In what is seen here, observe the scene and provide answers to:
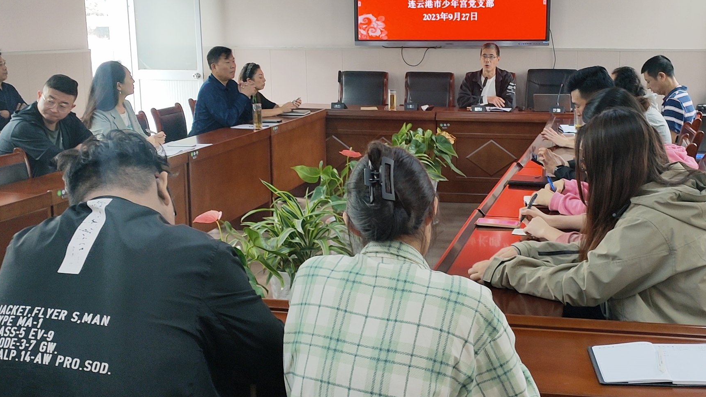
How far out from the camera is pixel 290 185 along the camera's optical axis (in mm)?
5528

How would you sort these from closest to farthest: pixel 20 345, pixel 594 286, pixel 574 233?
pixel 20 345
pixel 594 286
pixel 574 233

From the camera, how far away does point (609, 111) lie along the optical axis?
1827 millimetres

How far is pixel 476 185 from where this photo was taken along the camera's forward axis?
571 centimetres

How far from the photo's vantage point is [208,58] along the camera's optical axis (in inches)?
204

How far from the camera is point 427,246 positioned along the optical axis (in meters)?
1.32

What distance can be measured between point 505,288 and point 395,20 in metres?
5.54

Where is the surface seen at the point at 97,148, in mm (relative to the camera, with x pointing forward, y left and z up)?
(1475, 479, 95)

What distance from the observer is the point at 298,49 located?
751 cm

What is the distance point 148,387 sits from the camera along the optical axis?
1.24 metres

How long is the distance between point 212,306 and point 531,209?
1.49 meters

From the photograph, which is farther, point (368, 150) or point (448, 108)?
point (448, 108)

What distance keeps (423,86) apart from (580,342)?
223 inches

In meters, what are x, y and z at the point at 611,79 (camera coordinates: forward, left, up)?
(3.67, -1.30, 0.60)

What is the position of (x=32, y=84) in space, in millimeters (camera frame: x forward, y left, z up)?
(6411, 2591, 934)

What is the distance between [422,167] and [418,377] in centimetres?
37

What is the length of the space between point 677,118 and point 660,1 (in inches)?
97.3

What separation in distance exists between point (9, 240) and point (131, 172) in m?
1.81

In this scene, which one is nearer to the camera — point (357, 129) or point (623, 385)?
point (623, 385)

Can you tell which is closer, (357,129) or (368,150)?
(368,150)

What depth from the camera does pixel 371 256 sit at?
4.02 feet

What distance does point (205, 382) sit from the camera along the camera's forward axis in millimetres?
1322

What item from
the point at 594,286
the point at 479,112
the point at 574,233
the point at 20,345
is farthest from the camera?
the point at 479,112
